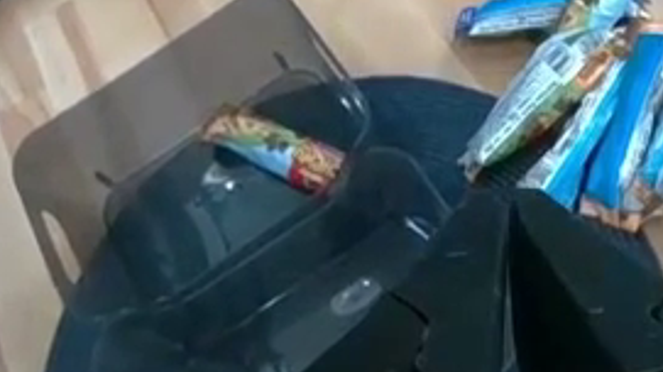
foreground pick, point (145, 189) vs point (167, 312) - Point (167, 312).
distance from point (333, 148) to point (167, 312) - 13.7 centimeters.
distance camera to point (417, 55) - 54.9 centimeters.
